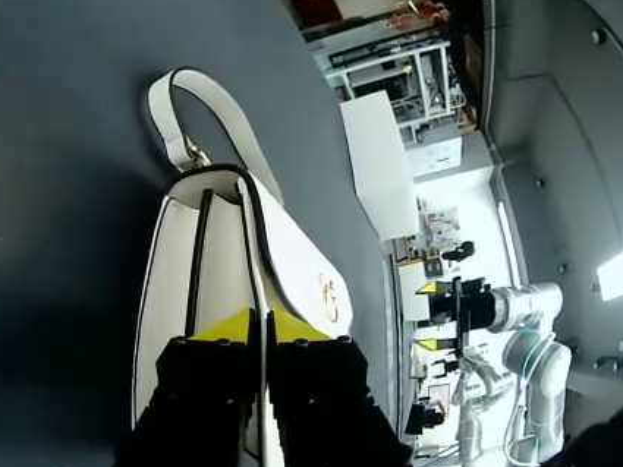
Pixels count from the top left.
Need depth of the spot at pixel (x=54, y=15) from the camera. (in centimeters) I'd estimate 8.8 cm.
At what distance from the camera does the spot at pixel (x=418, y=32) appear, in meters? Depth: 2.750 m.
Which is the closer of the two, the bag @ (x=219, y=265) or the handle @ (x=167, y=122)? Looks like the bag.
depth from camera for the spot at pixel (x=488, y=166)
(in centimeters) Its depth is about 462.1 cm.
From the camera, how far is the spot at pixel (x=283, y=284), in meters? Depth: 0.127 m.
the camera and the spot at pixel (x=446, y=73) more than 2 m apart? Yes.
